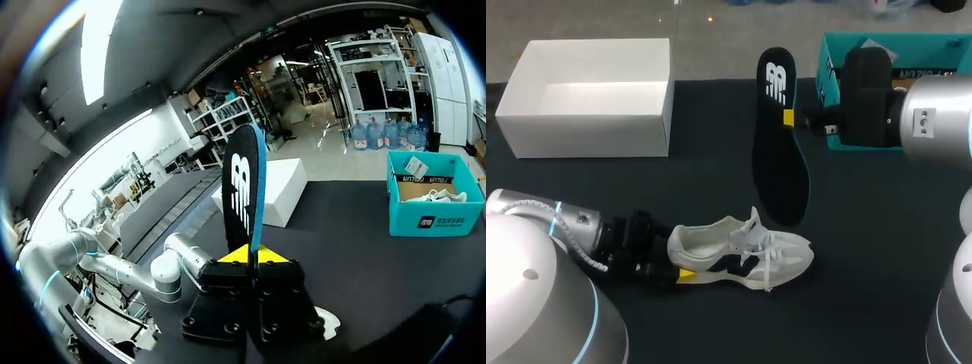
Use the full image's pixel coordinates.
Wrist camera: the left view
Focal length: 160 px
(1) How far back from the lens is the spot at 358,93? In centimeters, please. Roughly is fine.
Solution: Somewhere near 184 centimeters.
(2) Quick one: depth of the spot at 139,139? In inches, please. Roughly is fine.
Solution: About 140 inches.
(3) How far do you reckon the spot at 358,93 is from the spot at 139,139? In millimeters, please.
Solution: 5224 millimeters
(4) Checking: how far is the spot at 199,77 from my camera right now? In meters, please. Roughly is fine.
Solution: The spot at 199,77 sits about 3.59 meters away.
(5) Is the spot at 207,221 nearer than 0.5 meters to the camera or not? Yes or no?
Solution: No
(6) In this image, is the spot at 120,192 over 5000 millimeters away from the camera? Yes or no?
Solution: No
